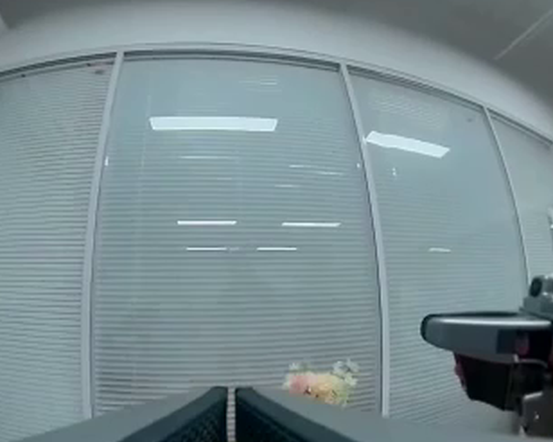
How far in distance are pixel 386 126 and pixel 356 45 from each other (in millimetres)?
570

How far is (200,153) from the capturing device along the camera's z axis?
1.035 metres

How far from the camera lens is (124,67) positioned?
108.5 centimetres

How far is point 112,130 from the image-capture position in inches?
38.29

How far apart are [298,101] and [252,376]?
1.169m

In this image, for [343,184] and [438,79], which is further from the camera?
[438,79]

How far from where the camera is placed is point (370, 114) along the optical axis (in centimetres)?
133.1

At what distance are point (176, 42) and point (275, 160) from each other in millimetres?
785

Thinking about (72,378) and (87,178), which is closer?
(72,378)

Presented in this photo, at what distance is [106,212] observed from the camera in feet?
2.858

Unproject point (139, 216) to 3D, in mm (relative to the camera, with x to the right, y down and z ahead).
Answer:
(-492, -26, 900)

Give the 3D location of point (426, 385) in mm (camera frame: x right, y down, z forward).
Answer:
(669, 668, 994)

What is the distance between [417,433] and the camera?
0.063m

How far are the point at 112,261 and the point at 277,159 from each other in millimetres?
750

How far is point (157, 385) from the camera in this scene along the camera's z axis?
0.745m

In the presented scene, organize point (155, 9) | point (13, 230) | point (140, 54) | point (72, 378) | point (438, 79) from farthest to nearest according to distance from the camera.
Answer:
point (438, 79) → point (155, 9) → point (140, 54) → point (13, 230) → point (72, 378)

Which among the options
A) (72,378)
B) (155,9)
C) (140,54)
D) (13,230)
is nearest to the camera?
(72,378)

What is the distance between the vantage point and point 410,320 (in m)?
1.055

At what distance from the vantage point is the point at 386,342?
3.258 ft

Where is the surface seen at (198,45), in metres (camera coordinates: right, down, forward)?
(-0.341, -0.859, 1.184)

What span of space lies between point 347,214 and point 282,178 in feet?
0.977

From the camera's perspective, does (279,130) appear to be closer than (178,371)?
No

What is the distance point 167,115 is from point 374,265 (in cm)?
104.0
